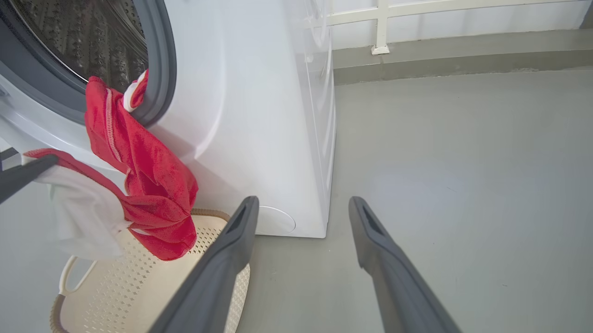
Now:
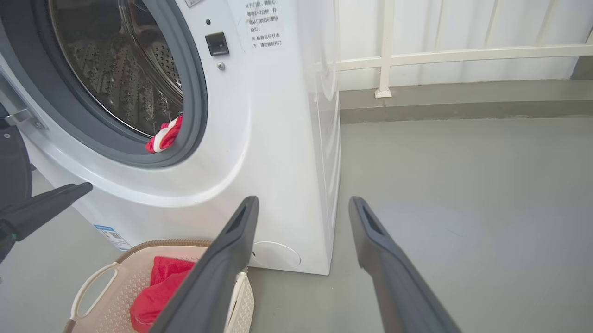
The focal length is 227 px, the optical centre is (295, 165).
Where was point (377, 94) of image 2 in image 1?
[374, 50]
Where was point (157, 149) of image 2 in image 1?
[128, 107]
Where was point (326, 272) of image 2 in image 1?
[322, 235]
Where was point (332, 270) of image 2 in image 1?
[329, 233]
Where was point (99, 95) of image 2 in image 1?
[66, 58]
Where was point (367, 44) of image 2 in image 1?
out of view
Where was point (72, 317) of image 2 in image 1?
[61, 292]
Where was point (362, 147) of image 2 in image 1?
[359, 109]
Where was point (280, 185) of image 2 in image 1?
[266, 142]
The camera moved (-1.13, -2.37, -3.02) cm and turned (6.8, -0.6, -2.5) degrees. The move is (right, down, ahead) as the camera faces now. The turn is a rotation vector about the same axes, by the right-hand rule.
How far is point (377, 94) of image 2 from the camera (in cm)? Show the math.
Match in image 1: (374, 50)
Lens distortion: small
Without the rotation = (374, 50) rotated by (-6.8, 0.6, 2.5) degrees = (377, 85)
Parallax in y = 85 − 94 = -9 px, too small to triangulate
Estimated depth ≈ 85.1 cm
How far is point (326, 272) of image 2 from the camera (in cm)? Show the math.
Match in image 1: (322, 235)
Lens distortion: small
Without the rotation = (322, 235) rotated by (-6.8, 0.6, 2.5) degrees = (322, 267)
Parallax in y = 267 − 272 = -5 px, too small to triangulate
Estimated depth ≈ 41.8 cm
